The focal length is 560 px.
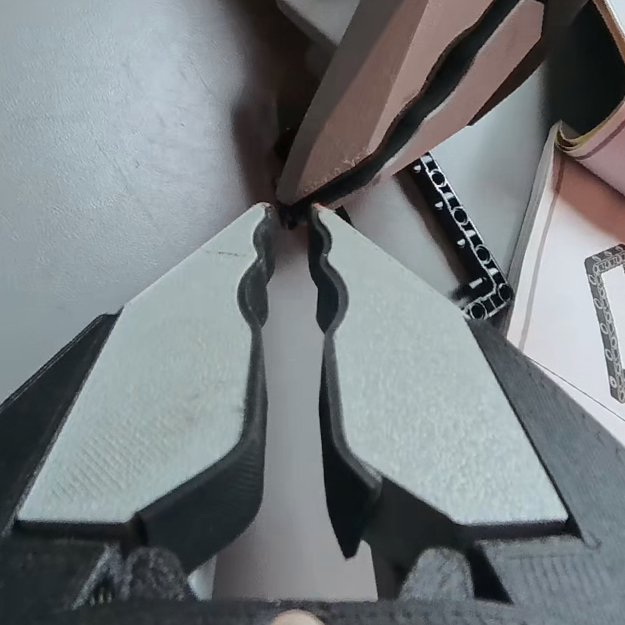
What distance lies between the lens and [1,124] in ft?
0.484

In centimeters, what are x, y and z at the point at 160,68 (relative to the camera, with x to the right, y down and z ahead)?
(-5.0, -8.1, 17.3)

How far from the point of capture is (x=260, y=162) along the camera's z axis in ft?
0.592

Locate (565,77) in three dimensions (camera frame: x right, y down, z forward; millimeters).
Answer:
(122, -116, 265)

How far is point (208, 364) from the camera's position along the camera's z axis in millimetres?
87

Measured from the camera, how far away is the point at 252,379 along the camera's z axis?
0.281ft

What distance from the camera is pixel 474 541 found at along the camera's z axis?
66 millimetres

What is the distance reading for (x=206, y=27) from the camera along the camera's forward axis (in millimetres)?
184

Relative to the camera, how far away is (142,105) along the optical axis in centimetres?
16.7

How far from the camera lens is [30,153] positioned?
14.9 cm

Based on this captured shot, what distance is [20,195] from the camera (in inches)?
5.72
